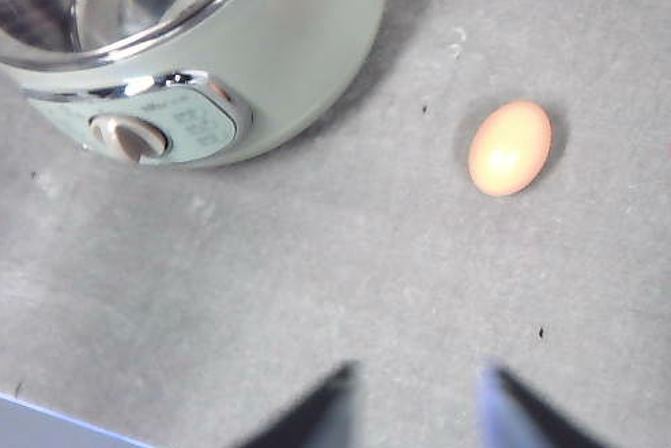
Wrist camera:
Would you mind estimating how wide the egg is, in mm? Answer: 44 millimetres
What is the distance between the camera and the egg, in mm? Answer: 351 millimetres
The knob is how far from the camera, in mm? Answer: 338 millimetres
